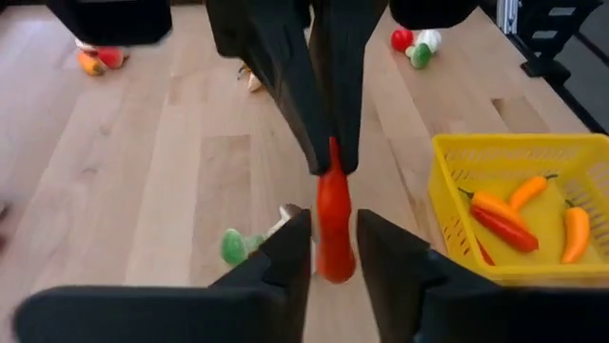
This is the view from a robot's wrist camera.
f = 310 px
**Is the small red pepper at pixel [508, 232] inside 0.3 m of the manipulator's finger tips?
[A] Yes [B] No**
A

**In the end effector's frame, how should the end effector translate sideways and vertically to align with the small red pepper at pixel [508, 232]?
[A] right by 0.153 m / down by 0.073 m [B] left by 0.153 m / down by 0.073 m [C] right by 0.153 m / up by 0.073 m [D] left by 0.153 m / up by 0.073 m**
A

